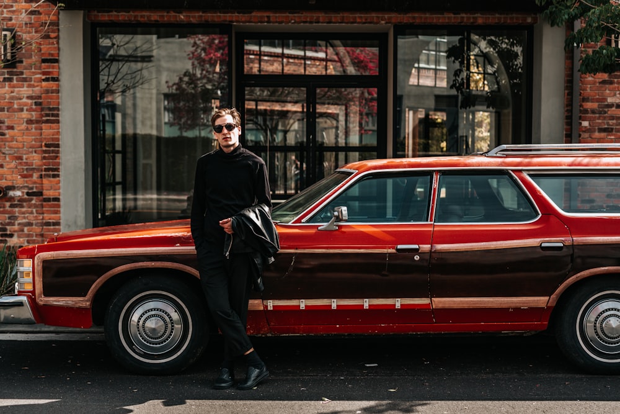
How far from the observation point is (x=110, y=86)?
10375mm

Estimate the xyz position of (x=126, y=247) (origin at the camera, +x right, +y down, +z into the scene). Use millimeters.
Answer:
(-1385, 304, 5770)

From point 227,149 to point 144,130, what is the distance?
5.27 meters

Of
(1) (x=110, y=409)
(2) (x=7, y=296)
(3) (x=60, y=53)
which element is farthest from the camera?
(3) (x=60, y=53)

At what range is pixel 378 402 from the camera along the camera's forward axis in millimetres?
5164

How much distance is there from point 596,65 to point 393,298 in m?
3.96

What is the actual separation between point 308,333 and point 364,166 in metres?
1.38

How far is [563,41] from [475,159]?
4.92 metres

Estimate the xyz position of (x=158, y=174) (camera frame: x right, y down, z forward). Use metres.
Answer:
(-2.08, -0.44, 10.50)

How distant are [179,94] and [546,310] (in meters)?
6.29

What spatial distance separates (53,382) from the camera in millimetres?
5676

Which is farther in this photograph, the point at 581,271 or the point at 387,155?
the point at 387,155

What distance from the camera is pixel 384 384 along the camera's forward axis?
5594 mm

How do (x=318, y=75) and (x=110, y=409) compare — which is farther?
(x=318, y=75)

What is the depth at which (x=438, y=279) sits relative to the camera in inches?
225

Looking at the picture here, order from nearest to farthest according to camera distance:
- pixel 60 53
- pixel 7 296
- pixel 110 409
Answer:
pixel 110 409, pixel 7 296, pixel 60 53

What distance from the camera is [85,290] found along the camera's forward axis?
5.76 metres

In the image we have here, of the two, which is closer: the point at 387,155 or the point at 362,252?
the point at 362,252

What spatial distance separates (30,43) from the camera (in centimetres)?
993

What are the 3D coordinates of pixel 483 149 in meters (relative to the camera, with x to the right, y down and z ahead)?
(2.43, -0.81, 10.73)

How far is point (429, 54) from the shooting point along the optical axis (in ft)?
34.4

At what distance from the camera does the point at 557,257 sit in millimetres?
5730

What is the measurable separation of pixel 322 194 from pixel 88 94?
213 inches
